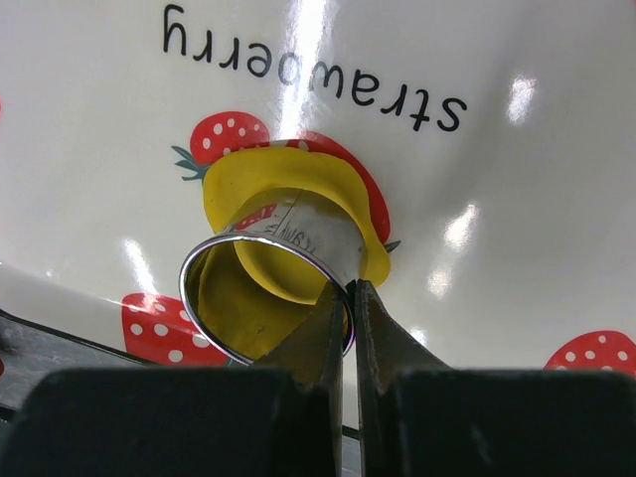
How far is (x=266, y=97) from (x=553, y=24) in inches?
3.67

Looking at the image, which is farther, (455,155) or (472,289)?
(472,289)

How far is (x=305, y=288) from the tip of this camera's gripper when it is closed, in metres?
0.026

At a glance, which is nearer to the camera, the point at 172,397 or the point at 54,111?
the point at 172,397

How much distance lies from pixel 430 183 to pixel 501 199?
25 millimetres

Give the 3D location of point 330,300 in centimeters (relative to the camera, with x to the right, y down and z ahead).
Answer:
(0.4, 1.7, 11.9)

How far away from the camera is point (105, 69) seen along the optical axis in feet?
0.545

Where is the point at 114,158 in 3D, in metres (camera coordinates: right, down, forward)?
(-0.084, -0.033, 0.186)

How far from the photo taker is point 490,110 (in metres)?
0.133

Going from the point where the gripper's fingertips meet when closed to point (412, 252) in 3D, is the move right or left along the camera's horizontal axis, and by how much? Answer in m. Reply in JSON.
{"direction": "right", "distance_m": 0.026}

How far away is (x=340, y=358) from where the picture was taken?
8.2 cm

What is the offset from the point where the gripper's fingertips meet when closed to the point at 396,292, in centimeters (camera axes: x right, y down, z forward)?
(2.1, 0.5, 3.0)

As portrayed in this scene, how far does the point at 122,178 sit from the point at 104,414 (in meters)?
0.174

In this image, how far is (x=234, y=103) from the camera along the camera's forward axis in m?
0.159

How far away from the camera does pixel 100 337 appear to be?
23.3cm

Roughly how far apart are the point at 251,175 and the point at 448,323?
102 mm

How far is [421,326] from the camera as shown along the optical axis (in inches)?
7.24

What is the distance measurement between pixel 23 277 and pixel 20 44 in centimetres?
12.4

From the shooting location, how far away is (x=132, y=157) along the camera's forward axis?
18.3 cm

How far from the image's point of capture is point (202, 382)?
35 mm

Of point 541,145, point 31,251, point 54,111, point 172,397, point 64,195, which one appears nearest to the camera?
point 172,397

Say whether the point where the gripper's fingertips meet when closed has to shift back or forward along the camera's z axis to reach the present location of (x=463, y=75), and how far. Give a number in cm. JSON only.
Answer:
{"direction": "back", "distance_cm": 1.9}

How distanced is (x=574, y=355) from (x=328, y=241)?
11.7 centimetres

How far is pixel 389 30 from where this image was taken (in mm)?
131

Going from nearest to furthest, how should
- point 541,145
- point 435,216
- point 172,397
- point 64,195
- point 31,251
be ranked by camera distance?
point 172,397 < point 541,145 < point 435,216 < point 64,195 < point 31,251

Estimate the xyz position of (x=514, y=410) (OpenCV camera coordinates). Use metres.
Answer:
(0.015, 0.013, 0.031)
